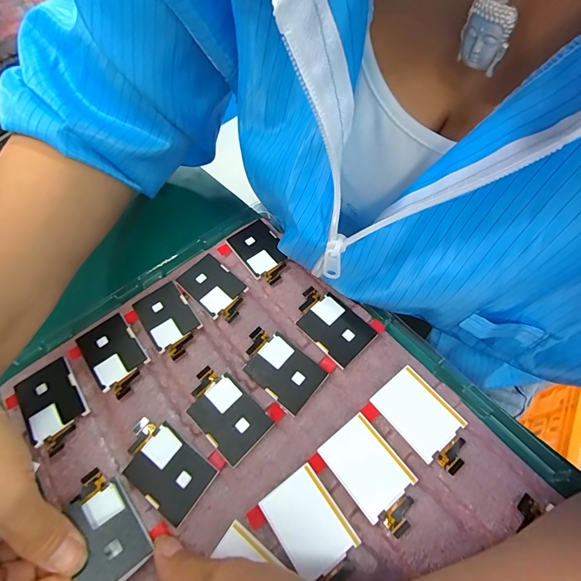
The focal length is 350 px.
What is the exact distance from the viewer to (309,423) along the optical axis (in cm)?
22.1

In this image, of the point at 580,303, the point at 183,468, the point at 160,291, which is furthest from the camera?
the point at 160,291

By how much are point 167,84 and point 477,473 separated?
292mm

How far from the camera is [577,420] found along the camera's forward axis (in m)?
0.516

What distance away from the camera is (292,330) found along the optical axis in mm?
254

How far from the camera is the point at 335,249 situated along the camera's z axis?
0.628 feet

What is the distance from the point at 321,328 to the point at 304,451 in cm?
7.9

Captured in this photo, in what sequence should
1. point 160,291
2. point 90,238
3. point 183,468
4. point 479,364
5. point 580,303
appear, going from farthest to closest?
point 479,364, point 160,291, point 90,238, point 183,468, point 580,303

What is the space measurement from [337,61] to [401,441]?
0.198 meters

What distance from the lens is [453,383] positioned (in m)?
0.230

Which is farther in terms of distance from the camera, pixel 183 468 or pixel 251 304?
pixel 251 304

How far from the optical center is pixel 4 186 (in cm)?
20.6

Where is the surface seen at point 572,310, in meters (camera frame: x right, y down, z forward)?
(0.144, 0.010, 0.180)

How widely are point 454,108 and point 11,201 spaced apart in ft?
0.820

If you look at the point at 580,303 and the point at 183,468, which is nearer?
the point at 580,303

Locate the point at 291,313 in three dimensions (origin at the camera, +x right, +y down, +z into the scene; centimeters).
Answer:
(0.1, 1.7, 25.8)

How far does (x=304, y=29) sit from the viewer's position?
11.6 centimetres

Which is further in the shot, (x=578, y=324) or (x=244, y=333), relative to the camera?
(x=244, y=333)

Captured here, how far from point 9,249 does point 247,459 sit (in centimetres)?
17.7

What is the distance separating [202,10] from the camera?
0.177 metres

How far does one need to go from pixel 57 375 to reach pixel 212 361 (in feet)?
0.343

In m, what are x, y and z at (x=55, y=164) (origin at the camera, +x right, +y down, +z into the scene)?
(-0.146, -0.078, 0.219)

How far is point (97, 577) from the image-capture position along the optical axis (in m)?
0.175
